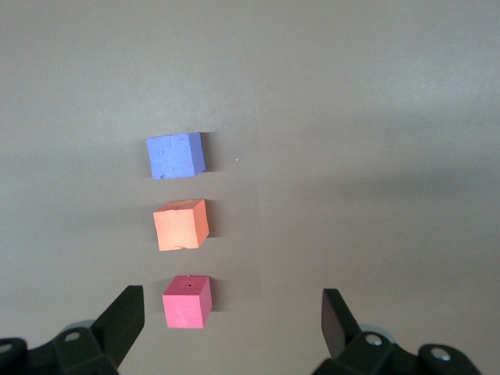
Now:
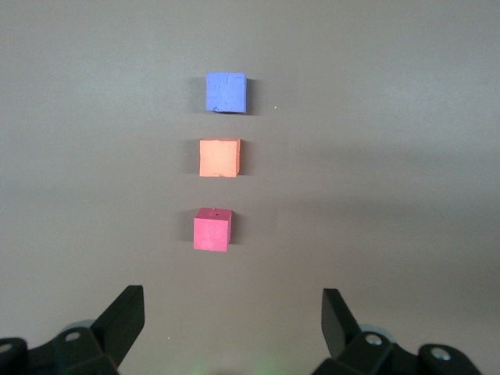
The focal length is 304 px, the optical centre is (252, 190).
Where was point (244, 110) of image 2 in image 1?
[196, 172]
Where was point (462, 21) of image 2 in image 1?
[445, 28]
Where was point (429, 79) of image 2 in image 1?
[414, 101]
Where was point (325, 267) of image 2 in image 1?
hidden
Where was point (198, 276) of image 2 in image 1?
[185, 347]
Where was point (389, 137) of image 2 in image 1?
[376, 175]
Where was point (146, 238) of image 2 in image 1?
hidden
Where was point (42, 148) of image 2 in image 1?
[5, 231]
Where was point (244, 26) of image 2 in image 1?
[187, 75]
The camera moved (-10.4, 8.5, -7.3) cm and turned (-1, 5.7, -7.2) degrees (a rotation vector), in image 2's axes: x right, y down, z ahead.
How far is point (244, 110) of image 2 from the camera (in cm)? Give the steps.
Match in image 1: (196, 172)
Lens distortion: small
Corrected for the turn = (196, 172) rotated by (1, -5.7, 7.2) degrees = (167, 157)
Shift in x = 167 - 244 = -77 px
Pixels from centre = 167 - 252 = -85 px
Depth = (focal length * move right - pixels from centre * move ahead) / shift = (304 * (-10.4) - (-85) * (-7.3)) / (-77) = (-3161.6 - 620.5) / (-77) = -3782.1 / (-77) = 49.1 cm
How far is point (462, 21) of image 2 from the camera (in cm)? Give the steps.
Match in image 1: (445, 28)
Lens distortion: small
Corrected for the turn = (445, 28) rotated by (1, -5.7, 7.2) degrees = (424, 53)
Shift in x = 424 - 462 = -38 px
Pixels from centre = 424 - 252 = 172 px
Depth = (focal length * move right - pixels from centre * move ahead) / shift = (304 * (-10.4) - 172 * (-7.3)) / (-38) = (-3161.6 - (-1255.6)) / (-38) = -1906 / (-38) = 50.2 cm
